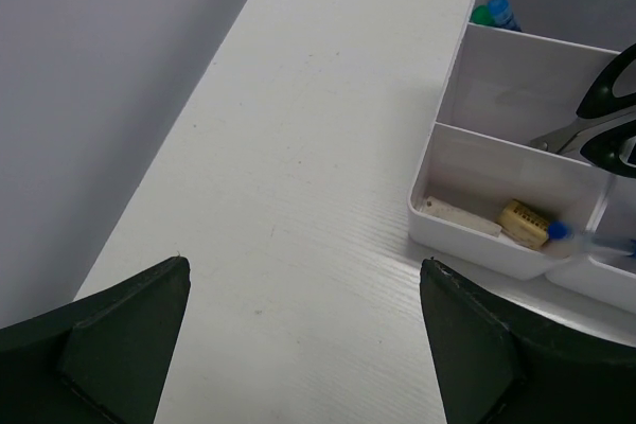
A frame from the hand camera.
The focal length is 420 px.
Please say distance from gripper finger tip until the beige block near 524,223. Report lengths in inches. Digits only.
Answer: 7.4
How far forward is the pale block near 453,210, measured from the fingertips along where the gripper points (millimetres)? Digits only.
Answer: 113
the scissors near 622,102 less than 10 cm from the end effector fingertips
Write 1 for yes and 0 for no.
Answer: 0
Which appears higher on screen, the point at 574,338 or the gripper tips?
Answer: the gripper tips
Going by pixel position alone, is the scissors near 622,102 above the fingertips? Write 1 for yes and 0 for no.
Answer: 1
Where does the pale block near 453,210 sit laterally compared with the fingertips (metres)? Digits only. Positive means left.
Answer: -0.101
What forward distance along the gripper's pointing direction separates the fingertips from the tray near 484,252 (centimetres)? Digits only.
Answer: 6.8
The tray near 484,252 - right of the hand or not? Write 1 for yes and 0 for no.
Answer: 1
